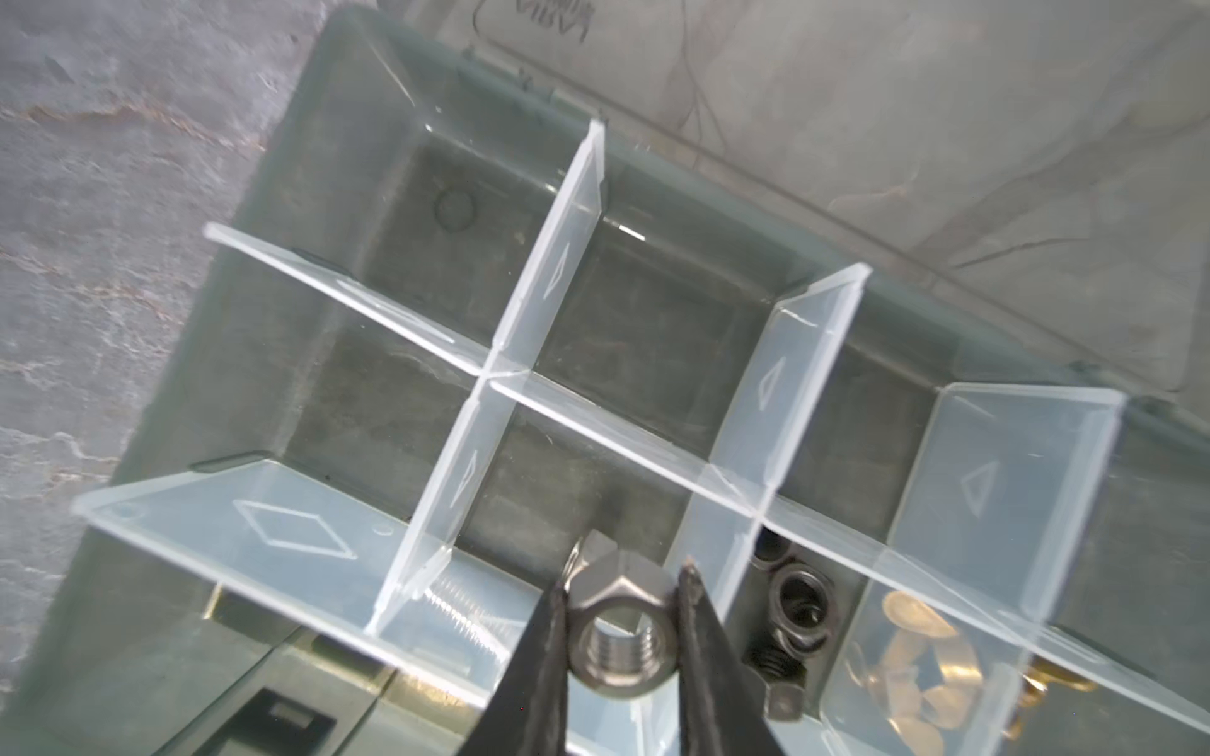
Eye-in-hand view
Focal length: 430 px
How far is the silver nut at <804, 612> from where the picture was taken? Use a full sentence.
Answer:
Along the camera's viewing axis, the silver nut at <804, 612> is 149 mm out.
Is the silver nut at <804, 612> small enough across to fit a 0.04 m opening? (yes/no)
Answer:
yes
